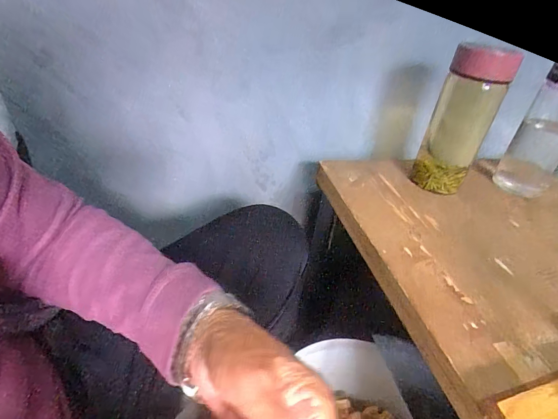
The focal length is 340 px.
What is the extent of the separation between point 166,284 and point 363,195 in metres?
0.282

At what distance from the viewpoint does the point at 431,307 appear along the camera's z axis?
0.304 meters

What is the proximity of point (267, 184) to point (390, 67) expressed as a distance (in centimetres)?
29.3

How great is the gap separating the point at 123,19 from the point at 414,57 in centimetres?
45.3

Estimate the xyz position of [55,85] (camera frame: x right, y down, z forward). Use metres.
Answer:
(-0.308, -0.171, 0.473)

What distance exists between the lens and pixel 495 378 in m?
0.251

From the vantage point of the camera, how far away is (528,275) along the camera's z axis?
14.04 inches

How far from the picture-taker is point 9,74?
463 millimetres

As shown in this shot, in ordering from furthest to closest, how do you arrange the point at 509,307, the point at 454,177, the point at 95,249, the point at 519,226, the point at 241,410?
the point at 454,177 > the point at 519,226 > the point at 509,307 > the point at 95,249 > the point at 241,410

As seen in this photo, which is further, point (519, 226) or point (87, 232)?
point (519, 226)

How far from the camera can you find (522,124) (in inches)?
19.23

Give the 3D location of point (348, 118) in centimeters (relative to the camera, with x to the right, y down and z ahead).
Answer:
(15.2, -20.0, 75.3)

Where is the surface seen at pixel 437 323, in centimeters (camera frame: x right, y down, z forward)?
(13.4, 9.6, 28.9)

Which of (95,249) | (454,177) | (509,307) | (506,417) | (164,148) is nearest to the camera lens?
(506,417)

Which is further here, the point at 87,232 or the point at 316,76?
the point at 316,76

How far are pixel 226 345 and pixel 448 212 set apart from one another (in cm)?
34.8

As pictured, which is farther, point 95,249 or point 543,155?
point 543,155

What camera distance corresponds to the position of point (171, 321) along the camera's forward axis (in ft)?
0.774

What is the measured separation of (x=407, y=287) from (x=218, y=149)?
352 millimetres

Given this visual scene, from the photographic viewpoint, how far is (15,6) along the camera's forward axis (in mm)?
432

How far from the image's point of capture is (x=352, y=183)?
0.464m

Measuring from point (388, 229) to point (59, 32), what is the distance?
0.488 meters

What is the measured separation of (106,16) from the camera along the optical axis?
0.443 metres
